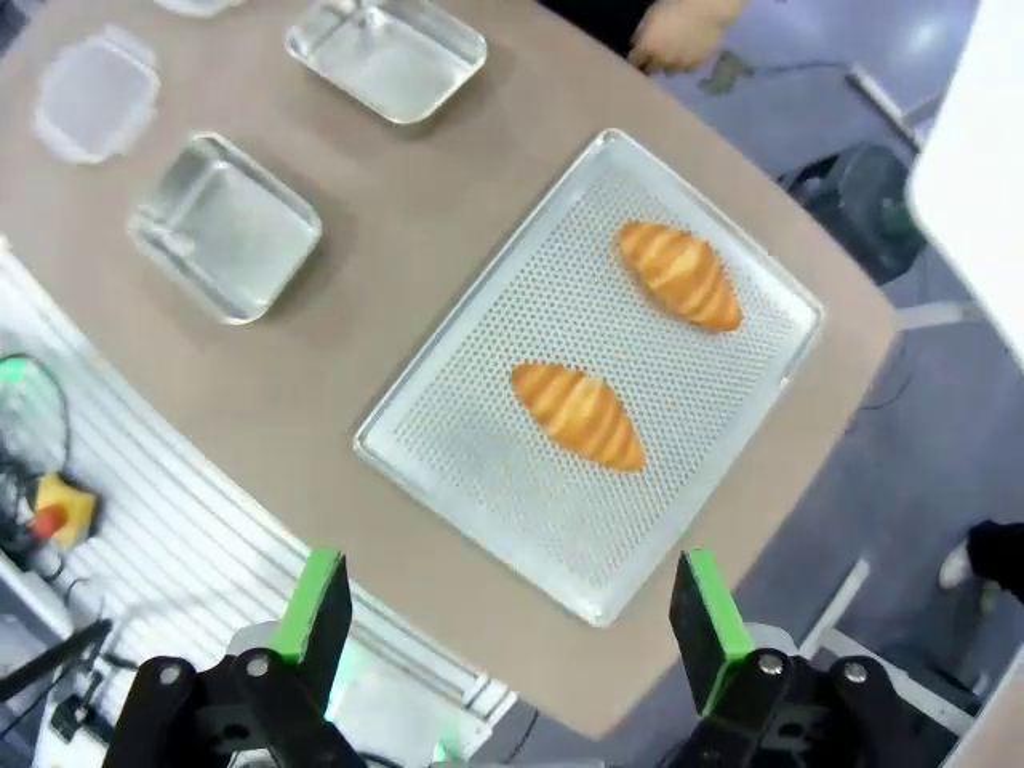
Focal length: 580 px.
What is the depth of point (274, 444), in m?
0.525
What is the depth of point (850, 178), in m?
1.053
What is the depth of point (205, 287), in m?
0.508
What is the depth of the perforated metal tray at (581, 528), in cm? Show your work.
Real span ≈ 30.7 cm
Edge pixels: (477, 281), (721, 474)
Span in pixels = √((721 - 477)² + (474 - 281)²) = 311 px
Distance from the camera = focal length × real span / span in pixels = 580 × 30.7 / 311 = 57.3 cm
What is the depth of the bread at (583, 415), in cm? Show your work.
Real span ≈ 13.7 cm
Edge pixels: (532, 364), (637, 469)
Span in pixels = √((637 - 532)² + (469 - 364)²) = 148 px
Distance from the camera = focal length × real span / span in pixels = 580 × 13.7 / 148 = 53.7 cm
